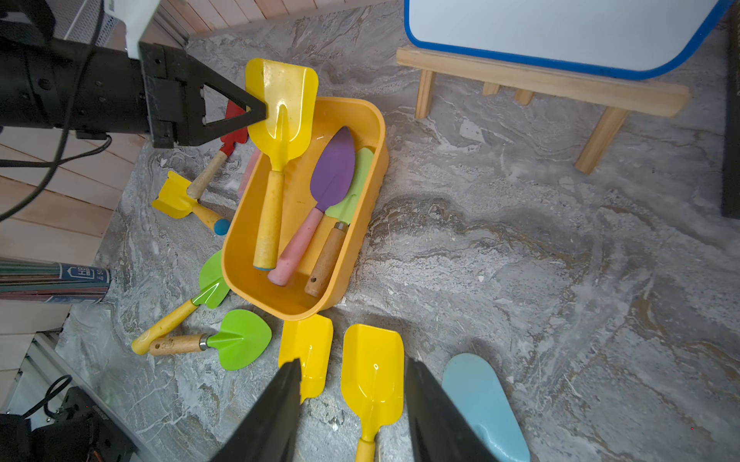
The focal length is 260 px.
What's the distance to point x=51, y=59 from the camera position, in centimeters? 16 cm
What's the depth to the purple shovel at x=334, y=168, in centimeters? 36 cm
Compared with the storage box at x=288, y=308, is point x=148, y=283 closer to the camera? No
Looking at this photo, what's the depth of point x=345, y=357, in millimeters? 276 mm
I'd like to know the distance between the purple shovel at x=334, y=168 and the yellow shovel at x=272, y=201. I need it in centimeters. 11 cm
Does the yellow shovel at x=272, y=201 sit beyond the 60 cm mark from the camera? No
